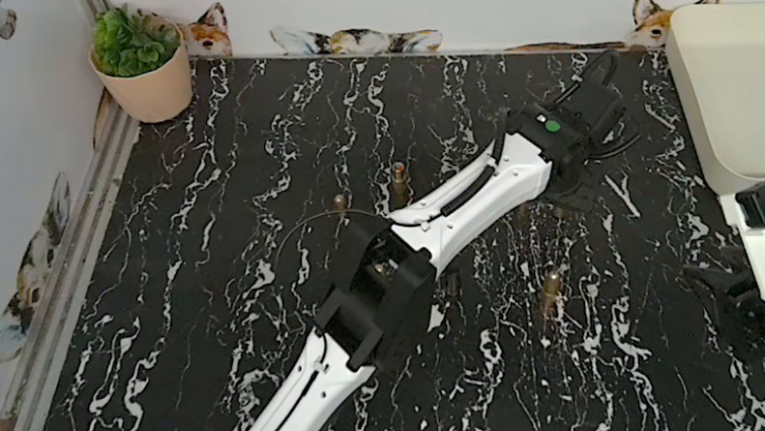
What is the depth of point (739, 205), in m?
0.59
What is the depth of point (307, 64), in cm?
123.1
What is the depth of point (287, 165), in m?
1.10
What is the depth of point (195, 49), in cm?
126.0
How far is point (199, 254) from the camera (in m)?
1.00
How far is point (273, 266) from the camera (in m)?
0.99
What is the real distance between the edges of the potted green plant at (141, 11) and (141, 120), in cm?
16.9
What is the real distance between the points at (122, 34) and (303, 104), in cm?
28.8
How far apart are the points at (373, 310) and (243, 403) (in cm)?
33.4
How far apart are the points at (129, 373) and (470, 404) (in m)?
0.42
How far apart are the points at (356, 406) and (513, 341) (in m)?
0.21
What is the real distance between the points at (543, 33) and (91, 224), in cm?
77.9
